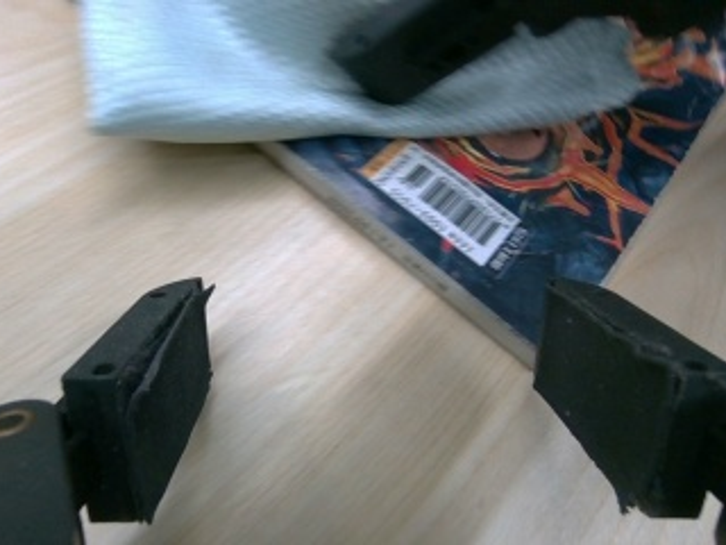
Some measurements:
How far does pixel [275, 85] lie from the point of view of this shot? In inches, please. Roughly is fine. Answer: Roughly 5 inches.
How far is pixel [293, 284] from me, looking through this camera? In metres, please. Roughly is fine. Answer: Roughly 0.12 metres.
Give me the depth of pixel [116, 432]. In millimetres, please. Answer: Roughly 60 millimetres.
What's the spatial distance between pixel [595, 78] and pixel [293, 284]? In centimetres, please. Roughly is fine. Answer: Roughly 11 centimetres.
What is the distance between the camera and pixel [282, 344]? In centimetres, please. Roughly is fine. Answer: Roughly 11 centimetres.
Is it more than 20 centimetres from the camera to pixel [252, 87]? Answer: No.
